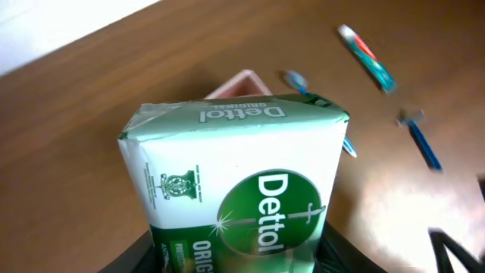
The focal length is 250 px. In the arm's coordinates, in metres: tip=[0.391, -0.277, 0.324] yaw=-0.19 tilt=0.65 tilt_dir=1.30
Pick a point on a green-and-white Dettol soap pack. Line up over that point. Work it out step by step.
Green-and-white Dettol soap pack: pixel (236, 182)
Spot straight below the gripper: (241, 224)
Offset right in the picture ≈ -0.004 m
Offset up in the picture ≈ 0.016 m
Picture right, in the arm's axes = (cos(yaw), sin(yaw)) = (cos(-0.19), sin(-0.19)) = (0.982, -0.189)
Picture up, in the arm's axes = (-sin(yaw), cos(yaw)) = (0.189, 0.982)
Move = offset right × picture right + offset up × picture up = -0.004 × (0.982, -0.189) + 0.016 × (0.189, 0.982) = (-0.001, 0.016) m
New position = tip + move = (0.391, -0.277) + (-0.001, 0.016) = (0.390, -0.261) m
Length of the move = √((-0.001)² + 0.016²) = 0.016 m
Lined up already (within 0.02 m)? 0.016 < 0.02, so yes
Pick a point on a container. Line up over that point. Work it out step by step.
Container: pixel (242, 79)
Spot straight below the gripper: (241, 224)
Offset right in the picture ≈ 0.013 m
Offset up in the picture ≈ 0.171 m
Picture right, in the arm's axes = (cos(yaw), sin(yaw)) = (cos(-0.19), sin(-0.19)) = (0.982, -0.189)
Picture up, in the arm's axes = (-sin(yaw), cos(yaw)) = (0.189, 0.982)
Move = offset right × picture right + offset up × picture up = 0.013 × (0.982, -0.189) + 0.171 × (0.189, 0.982) = (0.045, 0.165) m
New position = tip + move = (0.391, -0.277) + (0.045, 0.165) = (0.436, -0.112) m
Length of the move = √(0.045² + 0.165²) = 0.171 m
Lined up already (within 0.02 m)? 0.171 ≥ 0.02, so no
